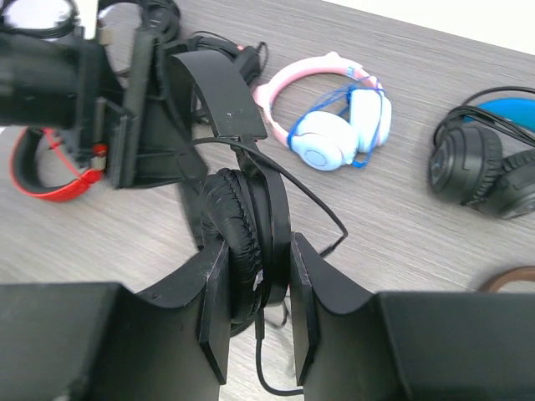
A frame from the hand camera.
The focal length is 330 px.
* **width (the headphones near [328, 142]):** 17.1 centimeters.
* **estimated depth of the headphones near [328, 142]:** 43.0 centimeters.
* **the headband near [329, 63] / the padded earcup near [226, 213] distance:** 48.2 centimeters.
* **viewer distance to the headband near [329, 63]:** 53.7 centimeters.
